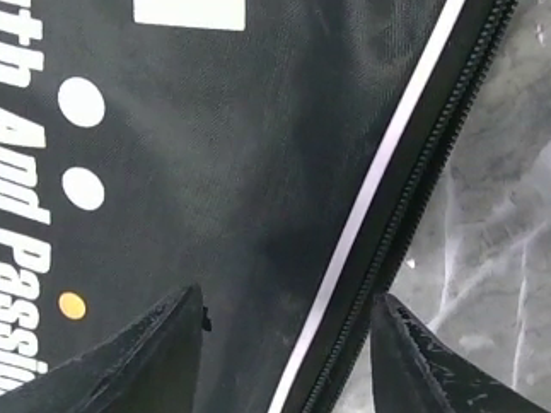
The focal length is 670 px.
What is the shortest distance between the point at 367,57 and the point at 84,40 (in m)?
0.072

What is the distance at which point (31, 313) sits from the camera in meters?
0.211

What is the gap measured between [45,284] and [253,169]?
0.257 feet

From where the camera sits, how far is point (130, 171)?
183 millimetres

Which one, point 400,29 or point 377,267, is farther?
point 377,267

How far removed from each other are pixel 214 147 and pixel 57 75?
45 millimetres

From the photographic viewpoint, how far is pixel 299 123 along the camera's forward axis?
0.166 meters

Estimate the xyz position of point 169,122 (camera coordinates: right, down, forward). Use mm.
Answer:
(-27, -22, 175)

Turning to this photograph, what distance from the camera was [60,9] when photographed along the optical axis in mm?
170

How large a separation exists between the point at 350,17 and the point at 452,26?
0.076 feet

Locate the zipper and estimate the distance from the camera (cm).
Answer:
(452,103), 15.4 cm

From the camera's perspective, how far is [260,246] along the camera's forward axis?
180 millimetres

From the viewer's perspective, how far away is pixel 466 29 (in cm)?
14.7

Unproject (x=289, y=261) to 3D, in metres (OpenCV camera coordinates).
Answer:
(0.004, 0.015, 0.179)

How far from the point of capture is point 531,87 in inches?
6.19

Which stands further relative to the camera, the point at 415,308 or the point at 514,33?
the point at 415,308

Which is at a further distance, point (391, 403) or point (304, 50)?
point (304, 50)

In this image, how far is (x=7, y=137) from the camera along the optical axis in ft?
0.616
